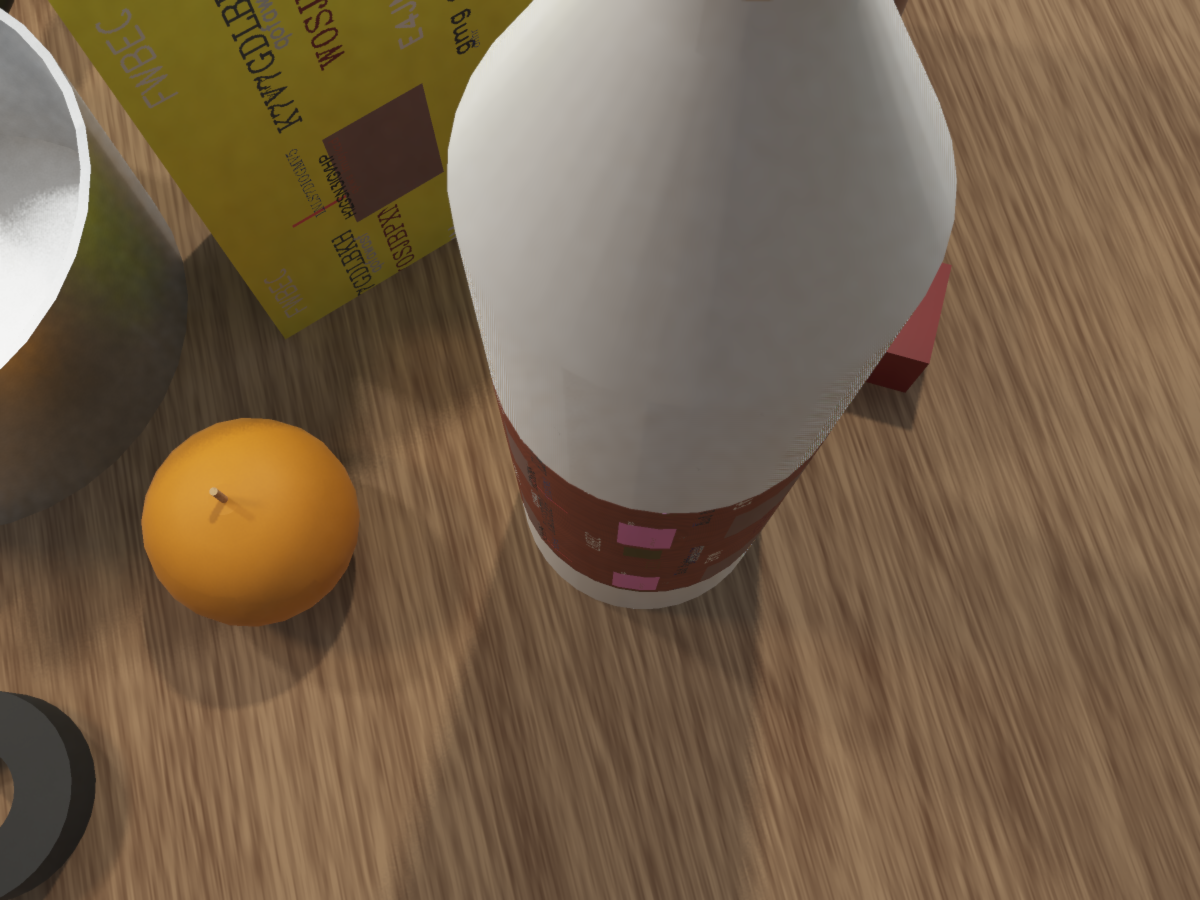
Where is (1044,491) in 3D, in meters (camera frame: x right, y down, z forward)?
(0.165, 0.015, 0.420)

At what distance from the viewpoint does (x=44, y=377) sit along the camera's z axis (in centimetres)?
35.1

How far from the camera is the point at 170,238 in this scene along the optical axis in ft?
1.428

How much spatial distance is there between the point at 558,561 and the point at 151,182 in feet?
0.757

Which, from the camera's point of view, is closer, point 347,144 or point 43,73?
point 347,144

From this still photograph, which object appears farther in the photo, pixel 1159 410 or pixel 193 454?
pixel 1159 410

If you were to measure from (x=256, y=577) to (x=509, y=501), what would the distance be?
0.329ft

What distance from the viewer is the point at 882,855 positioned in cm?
38.5

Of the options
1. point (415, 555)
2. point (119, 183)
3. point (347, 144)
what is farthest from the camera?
point (415, 555)

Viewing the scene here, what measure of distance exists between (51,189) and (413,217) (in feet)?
0.502

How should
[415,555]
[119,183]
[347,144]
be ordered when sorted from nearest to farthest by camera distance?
[347,144], [119,183], [415,555]

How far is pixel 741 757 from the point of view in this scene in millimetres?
393

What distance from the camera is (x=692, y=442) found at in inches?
8.00

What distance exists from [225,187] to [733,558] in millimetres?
190

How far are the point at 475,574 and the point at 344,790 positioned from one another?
0.283ft

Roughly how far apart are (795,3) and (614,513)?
0.499 feet

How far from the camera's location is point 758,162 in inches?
5.95

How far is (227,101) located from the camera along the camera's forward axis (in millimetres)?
303

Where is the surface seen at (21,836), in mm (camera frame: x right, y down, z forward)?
(-187, 125, 366)

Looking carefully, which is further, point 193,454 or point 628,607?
point 628,607

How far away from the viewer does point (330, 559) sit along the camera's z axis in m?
0.367

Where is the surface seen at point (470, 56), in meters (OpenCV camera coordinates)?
(-0.040, -0.122, 0.351)

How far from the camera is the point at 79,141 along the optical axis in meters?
0.350
